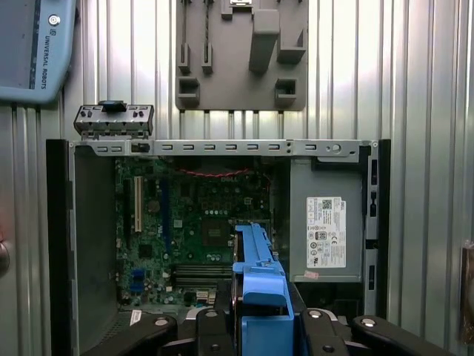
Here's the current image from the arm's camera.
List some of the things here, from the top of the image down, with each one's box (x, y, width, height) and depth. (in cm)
- metal bracket: [74, 101, 80, 39]; 34.2 cm
- green motherboard: [116, 157, 156, 149]; 45.9 cm

